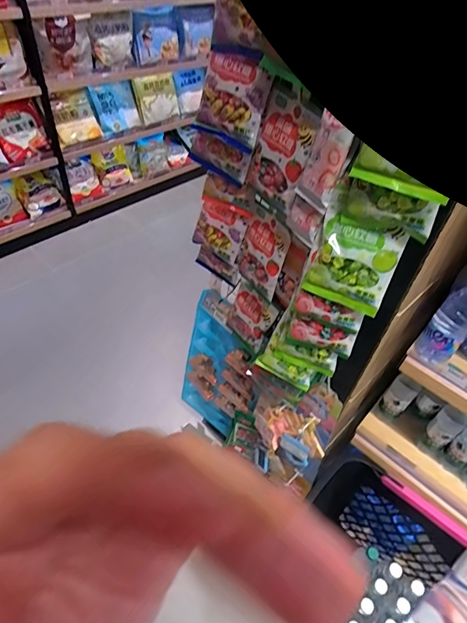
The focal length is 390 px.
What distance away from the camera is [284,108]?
67.0cm

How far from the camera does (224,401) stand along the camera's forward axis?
1.351 meters

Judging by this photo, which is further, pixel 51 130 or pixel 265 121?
pixel 51 130

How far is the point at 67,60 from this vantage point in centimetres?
217.4

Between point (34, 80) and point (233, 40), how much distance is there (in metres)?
1.880

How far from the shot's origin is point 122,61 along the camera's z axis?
236.7 cm

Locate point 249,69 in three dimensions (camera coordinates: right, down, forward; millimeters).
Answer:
(27, -405, 660)

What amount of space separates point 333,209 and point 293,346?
12.35 inches

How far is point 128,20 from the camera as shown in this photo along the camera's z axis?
2329 millimetres

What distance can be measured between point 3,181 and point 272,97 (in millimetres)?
1931

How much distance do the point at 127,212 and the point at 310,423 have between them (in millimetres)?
2188

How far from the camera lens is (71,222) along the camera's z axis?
251.1cm

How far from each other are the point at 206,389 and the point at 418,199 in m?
0.995

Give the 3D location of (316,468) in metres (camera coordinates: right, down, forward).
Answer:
(0.263, 0.496, 1.249)

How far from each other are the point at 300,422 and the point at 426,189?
71.1 cm

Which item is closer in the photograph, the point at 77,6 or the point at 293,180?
the point at 293,180

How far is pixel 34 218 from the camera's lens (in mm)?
2330

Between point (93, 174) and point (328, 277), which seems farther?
point (93, 174)

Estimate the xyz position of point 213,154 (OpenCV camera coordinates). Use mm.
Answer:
(-40, -313, 784)

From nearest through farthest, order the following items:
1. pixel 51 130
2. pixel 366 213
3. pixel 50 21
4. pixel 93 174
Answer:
pixel 366 213 < pixel 50 21 < pixel 51 130 < pixel 93 174

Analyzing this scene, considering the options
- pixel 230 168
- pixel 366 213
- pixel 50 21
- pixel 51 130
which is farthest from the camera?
pixel 51 130

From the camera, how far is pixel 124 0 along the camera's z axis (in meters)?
2.258

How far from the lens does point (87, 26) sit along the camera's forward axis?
2154mm
